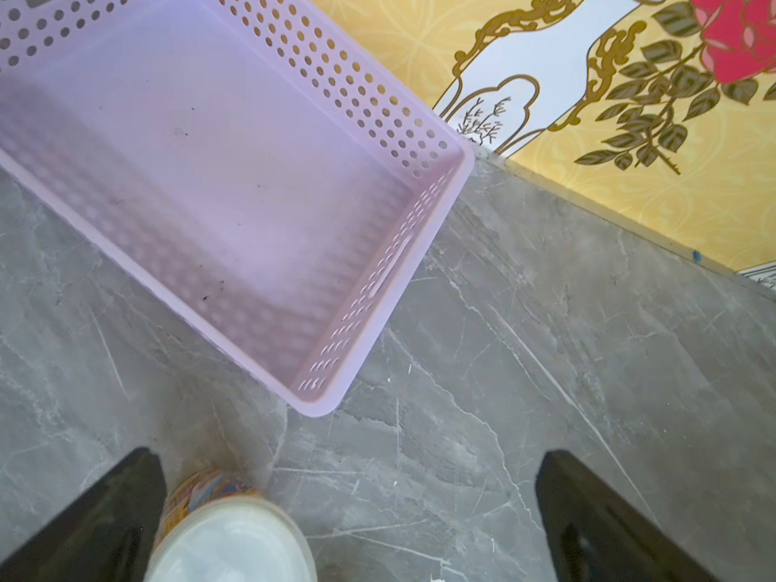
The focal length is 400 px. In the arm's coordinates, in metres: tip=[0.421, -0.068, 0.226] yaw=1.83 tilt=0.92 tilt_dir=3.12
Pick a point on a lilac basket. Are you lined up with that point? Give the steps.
Lilac basket: pixel (173, 98)
Going straight down, the gripper lands at: (238, 442)
Offset right in the image: about -0.086 m
Offset up in the image: about 0.267 m
Image right, in the arm's axes = (cos(yaw), sin(yaw)) = (cos(1.83), sin(1.83)) = (-0.256, 0.967)
Image up, in the arm's axes = (-sin(yaw), cos(yaw)) = (-0.967, -0.256)
Move = offset right * image right + offset up * image up = -0.086 * (-0.256, 0.967) + 0.267 * (-0.967, -0.256) = (-0.236, -0.152) m
New position = tip + move = (0.421, -0.068) + (-0.236, -0.152) = (0.185, -0.220) m
Length of the move = sqrt((-0.236)^2 + (-0.152)^2) = 0.281 m
Lined up (within 0.02 m)? 0.281 >= 0.02, so no
